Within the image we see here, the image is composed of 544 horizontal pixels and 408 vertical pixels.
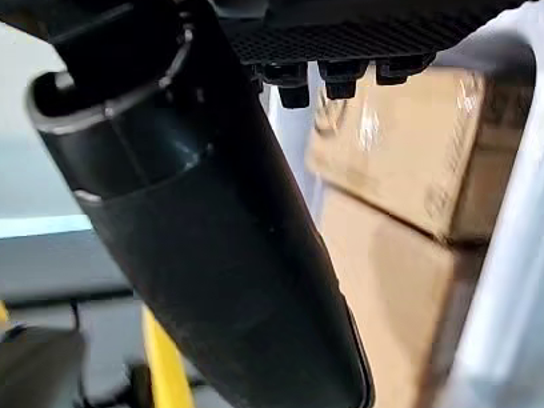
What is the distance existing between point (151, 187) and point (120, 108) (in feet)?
0.036

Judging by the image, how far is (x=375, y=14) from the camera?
0.061 m

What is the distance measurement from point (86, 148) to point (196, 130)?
14 mm

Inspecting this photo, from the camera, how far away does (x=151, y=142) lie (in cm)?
5.3

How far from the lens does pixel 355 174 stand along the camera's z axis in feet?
1.321

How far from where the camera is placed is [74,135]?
5.3 centimetres

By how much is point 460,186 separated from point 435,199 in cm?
2.8

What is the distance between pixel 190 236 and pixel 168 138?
0.051 ft

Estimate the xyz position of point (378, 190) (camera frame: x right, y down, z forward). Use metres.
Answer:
(0.100, -0.013, 0.371)

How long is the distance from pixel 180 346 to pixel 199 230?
26 millimetres

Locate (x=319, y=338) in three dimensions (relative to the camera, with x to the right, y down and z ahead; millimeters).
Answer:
(9, 25, 75)

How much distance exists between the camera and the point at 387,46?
74 mm

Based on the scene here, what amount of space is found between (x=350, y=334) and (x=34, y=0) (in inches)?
2.95

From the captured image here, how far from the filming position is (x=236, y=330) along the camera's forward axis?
6.9cm

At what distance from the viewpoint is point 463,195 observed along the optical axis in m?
0.276

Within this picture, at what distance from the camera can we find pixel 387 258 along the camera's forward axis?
362 millimetres

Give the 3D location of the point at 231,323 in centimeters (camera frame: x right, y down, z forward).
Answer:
(-0.7, 2.0, 6.9)

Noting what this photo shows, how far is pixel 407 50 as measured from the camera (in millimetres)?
76
